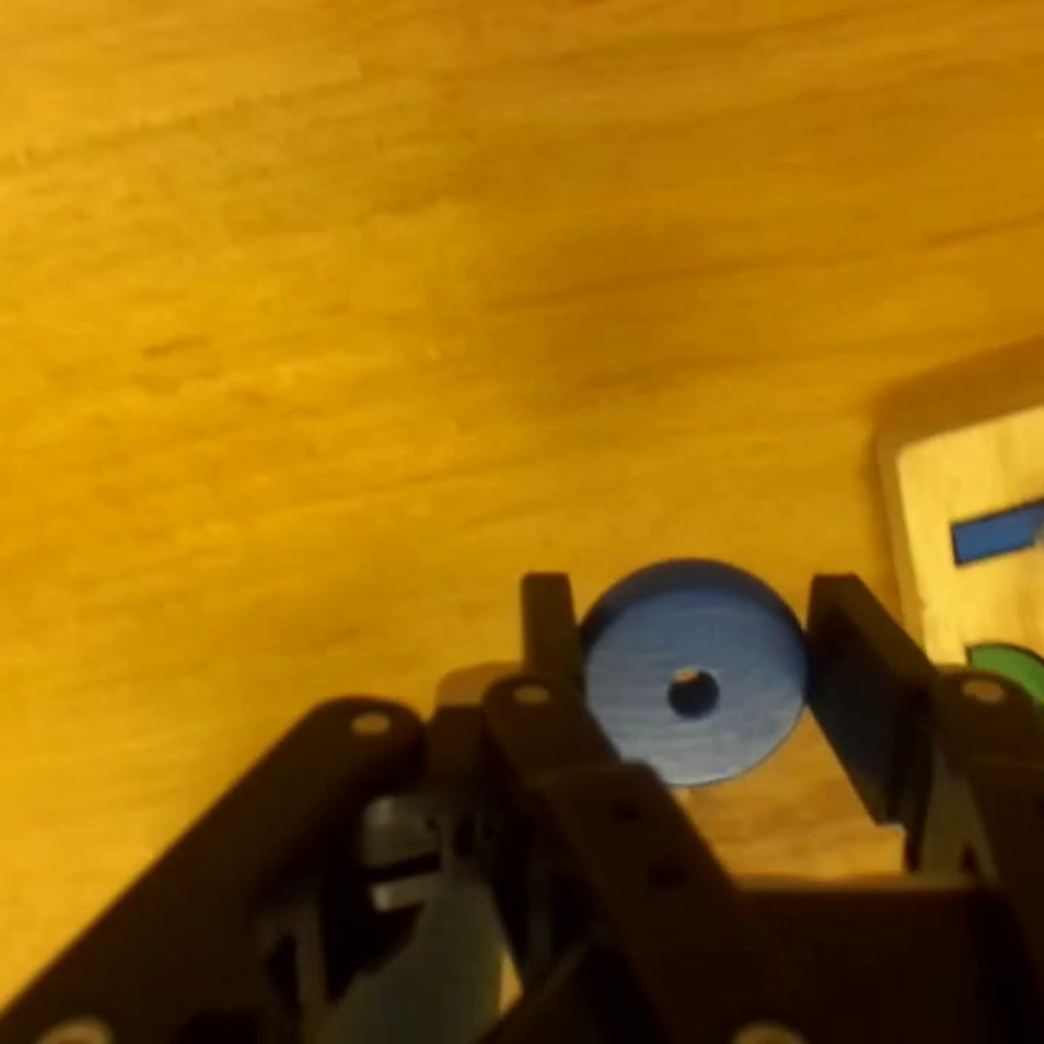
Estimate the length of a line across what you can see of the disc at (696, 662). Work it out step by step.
Actual span ≈ 3.3 cm
Endpoints: (696, 560), (696, 786)
Span in pixels = 786 − 560 = 226 px
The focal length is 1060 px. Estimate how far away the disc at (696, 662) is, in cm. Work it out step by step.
Distance from the camera = focal length × actual span ÷ span in pixels = 1060 × 3.3 ÷ 226 = 15.5 cm
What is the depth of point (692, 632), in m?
0.152
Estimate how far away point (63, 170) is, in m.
0.186
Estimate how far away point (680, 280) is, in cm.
19.8
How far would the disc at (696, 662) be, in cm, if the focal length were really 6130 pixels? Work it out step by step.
Distance from the camera = focal length × actual span ÷ span in pixels = 6130 × 3.3 ÷ 226 = 89.5 cm
